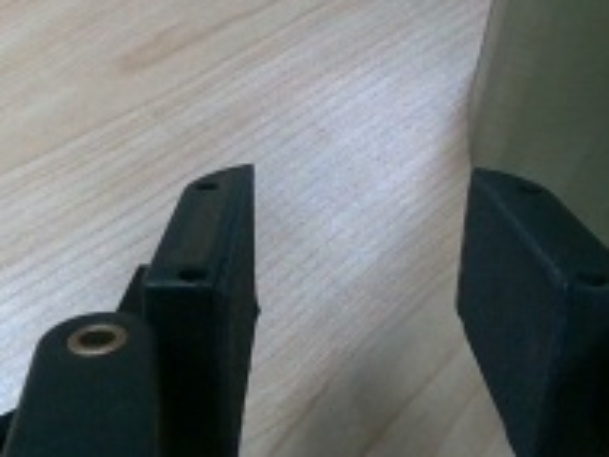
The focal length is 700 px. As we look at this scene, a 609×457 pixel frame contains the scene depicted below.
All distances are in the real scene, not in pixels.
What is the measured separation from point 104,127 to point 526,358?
0.393 ft

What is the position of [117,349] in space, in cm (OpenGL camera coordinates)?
(-1.9, -1.2, -7.0)

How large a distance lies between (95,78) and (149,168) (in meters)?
0.031

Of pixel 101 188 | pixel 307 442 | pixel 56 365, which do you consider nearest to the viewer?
pixel 56 365

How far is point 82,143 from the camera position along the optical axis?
0.537 ft

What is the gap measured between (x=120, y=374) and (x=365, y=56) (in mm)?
131

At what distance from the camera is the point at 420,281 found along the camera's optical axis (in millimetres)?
151

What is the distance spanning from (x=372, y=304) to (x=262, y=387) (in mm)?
29

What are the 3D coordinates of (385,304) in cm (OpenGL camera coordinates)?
(1.7, -1.6, -14.9)

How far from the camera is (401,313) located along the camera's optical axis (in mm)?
148

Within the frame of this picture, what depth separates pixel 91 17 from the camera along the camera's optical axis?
182mm

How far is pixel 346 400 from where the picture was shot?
0.139 meters

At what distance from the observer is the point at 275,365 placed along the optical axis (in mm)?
142

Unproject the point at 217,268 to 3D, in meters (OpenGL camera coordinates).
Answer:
(-0.010, -0.005, -0.079)

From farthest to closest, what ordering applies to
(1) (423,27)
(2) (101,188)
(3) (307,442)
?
(1) (423,27)
(2) (101,188)
(3) (307,442)

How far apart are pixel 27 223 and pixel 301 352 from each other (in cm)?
6.7

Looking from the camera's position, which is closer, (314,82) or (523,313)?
(523,313)

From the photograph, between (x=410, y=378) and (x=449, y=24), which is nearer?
(x=410, y=378)

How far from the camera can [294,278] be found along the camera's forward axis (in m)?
0.150

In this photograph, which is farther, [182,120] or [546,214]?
[182,120]

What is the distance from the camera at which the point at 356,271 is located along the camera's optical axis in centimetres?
15.2

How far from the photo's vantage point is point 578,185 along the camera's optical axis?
103mm

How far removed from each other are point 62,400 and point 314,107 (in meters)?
0.120
